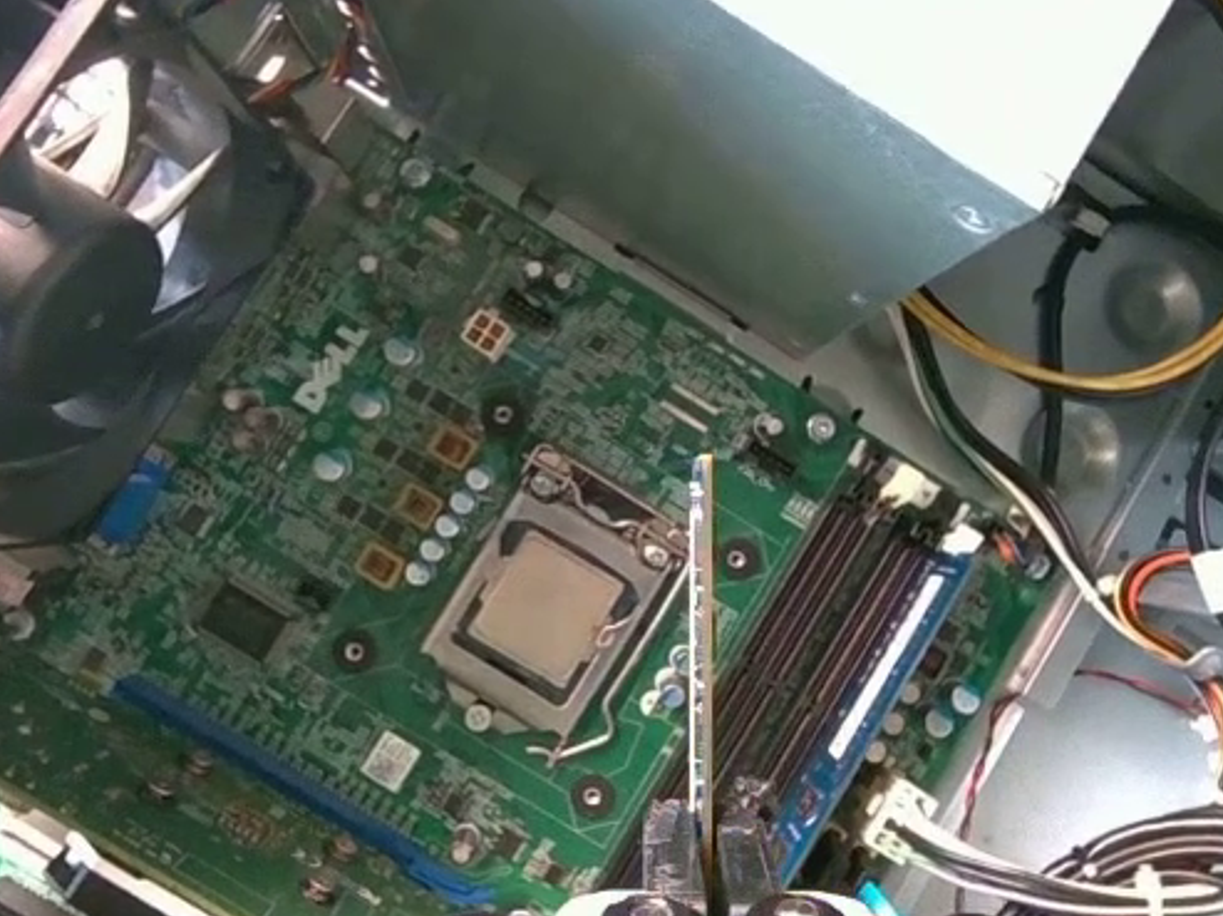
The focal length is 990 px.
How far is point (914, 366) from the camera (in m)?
0.270
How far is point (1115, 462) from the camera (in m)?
0.293
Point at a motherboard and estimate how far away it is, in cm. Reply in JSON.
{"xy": [346, 683], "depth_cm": 26.4}
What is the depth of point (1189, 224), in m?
0.292
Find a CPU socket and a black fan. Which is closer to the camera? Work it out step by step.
CPU socket: at (561, 594), depth ≈ 26.3 cm
Black fan: at (70, 197), depth ≈ 15.9 cm
Compare the depths: 15.9 < 26.3
Answer: black fan
